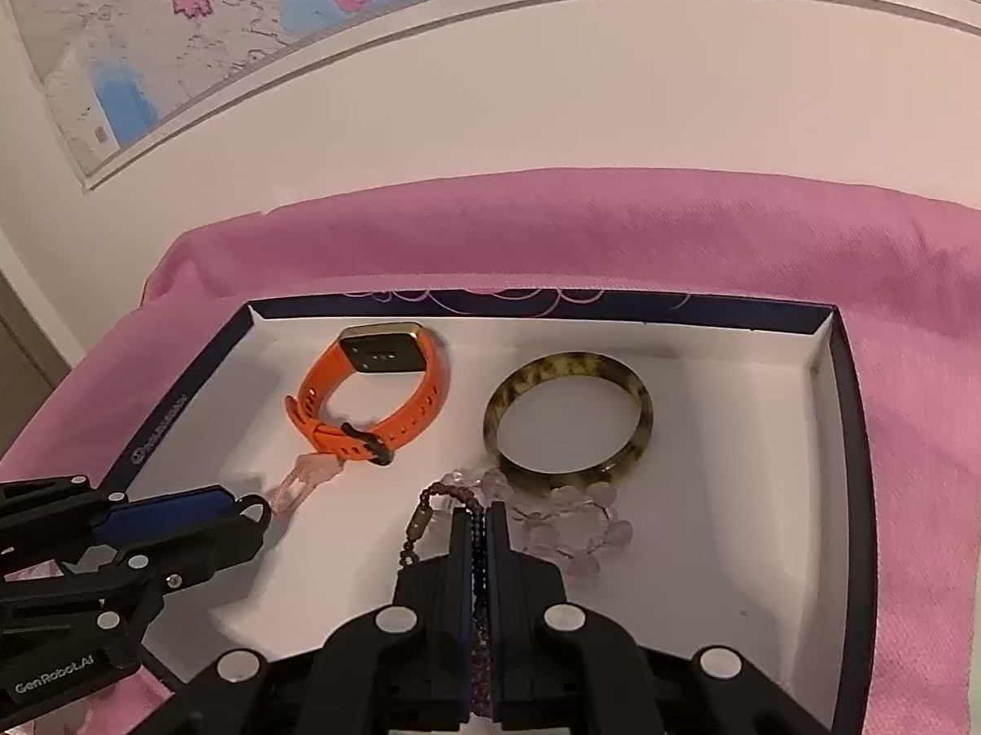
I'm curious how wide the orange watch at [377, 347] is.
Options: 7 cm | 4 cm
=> 7 cm
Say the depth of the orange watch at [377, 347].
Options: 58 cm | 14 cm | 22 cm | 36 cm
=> 22 cm
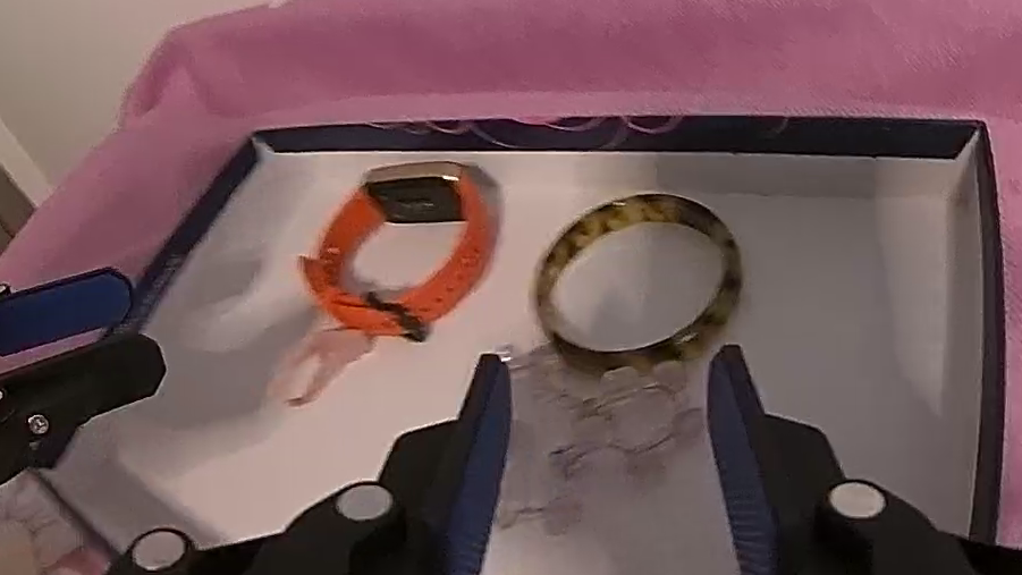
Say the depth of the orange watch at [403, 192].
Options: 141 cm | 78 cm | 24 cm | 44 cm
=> 24 cm
